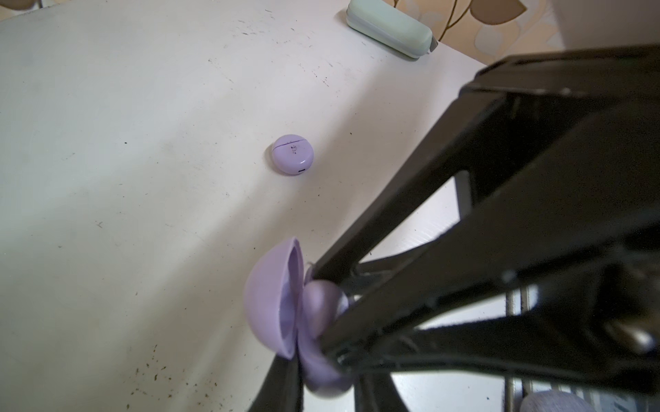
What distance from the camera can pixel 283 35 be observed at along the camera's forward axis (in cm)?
41.9

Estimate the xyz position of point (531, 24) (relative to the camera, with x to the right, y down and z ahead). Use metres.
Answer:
(0.448, -0.375, 0.511)

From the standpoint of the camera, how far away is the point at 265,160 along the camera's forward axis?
27.8 cm

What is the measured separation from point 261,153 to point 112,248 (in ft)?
0.536

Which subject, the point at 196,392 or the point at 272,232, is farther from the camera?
the point at 272,232

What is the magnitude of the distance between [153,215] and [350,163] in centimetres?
22.1

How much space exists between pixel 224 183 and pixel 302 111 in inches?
5.97

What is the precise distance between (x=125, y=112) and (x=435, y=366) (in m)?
0.366

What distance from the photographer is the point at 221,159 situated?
0.872 ft

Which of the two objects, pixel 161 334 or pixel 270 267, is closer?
pixel 270 267

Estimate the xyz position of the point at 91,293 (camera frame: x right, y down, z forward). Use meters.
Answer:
(-0.189, 0.066, 0.182)

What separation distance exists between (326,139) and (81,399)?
0.306m

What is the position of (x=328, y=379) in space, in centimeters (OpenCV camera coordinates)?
(0.0, 5.0, 7.0)

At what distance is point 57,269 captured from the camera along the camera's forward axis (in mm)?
184

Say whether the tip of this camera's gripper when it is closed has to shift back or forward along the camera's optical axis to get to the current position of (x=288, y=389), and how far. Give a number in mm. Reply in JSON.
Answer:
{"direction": "back", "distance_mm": 30}

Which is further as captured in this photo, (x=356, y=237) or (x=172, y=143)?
(x=172, y=143)

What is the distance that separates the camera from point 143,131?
26.1cm

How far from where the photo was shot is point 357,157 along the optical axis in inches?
12.30

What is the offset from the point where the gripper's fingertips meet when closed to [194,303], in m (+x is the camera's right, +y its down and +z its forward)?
(-0.113, 0.027, 0.099)

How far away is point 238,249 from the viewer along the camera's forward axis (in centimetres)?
22.1

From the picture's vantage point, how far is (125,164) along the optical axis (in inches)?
9.39

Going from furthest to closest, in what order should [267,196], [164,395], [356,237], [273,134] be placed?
[273,134] > [267,196] > [164,395] > [356,237]

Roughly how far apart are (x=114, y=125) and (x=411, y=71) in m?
0.478

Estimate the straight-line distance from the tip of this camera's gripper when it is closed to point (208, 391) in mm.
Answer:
139

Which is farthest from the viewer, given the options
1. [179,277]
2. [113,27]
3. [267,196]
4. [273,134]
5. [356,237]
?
[113,27]

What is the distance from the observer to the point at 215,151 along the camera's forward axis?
0.269 meters

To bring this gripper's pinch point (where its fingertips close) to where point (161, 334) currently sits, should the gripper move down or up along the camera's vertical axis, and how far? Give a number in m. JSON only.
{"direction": "down", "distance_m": 0.043}
